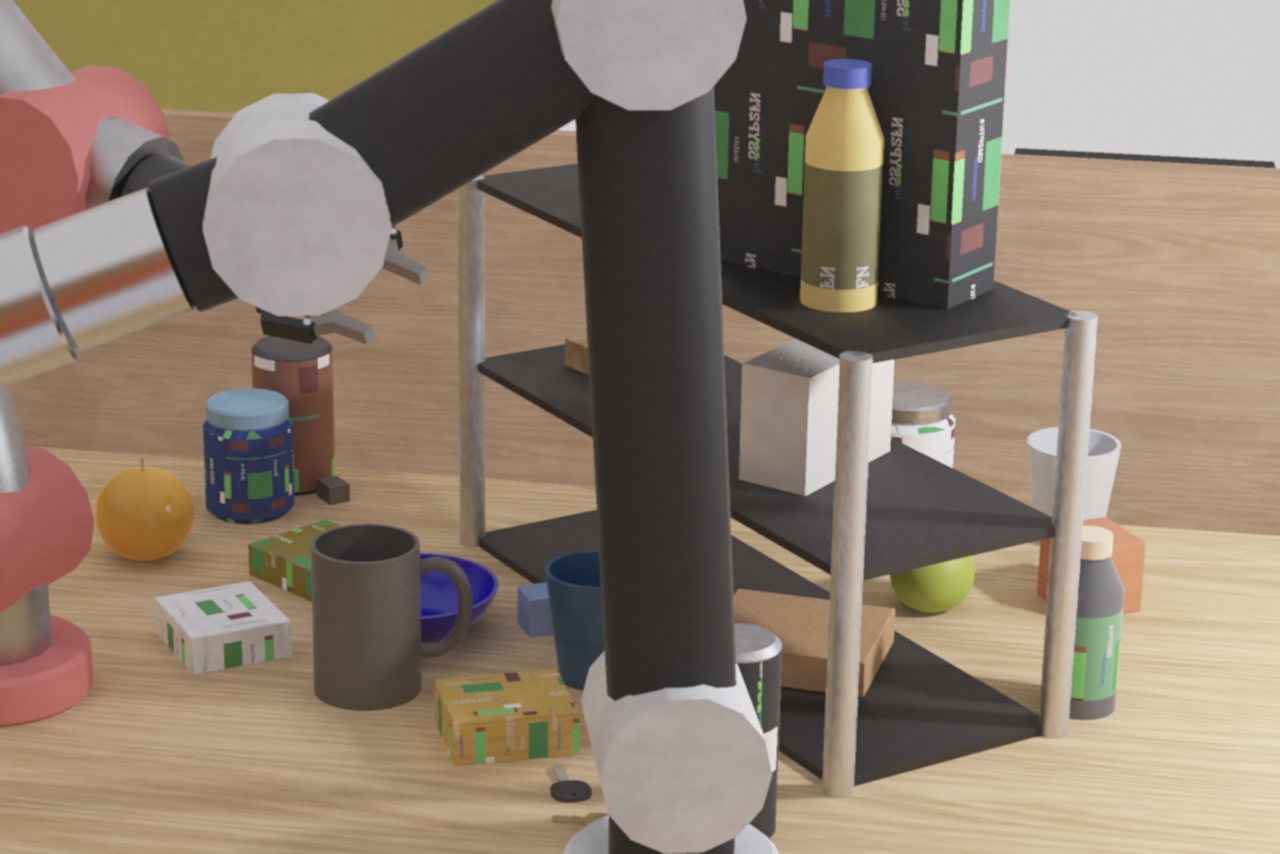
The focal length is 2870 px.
Input: What distance separates the spot at (1131, 430) from the camera?
Output: 2.58 metres
Input: Would you say the mug seen at (374, 615) lies more than 1 metre from where the camera is?
Output: yes
Input: From this vantage point, how far off is the cube seen at (534, 610)?
Output: 2.08 metres
Input: Quick one: depth of the spot at (343, 698)?
Output: 1.97 metres
Input: Between the spot at (919, 257) and the can seen at (305, 399), which is at greater depth?
Output: the can seen at (305, 399)
Input: The spot at (600, 171) and the spot at (1274, 650): which is further from the camera?
Output: the spot at (1274, 650)
Input: Is it more than 1.4 metres from the camera to the box seen at (506, 717)?
Output: yes
Input: Estimate depth: the spot at (283, 655).
Output: 2.05 metres
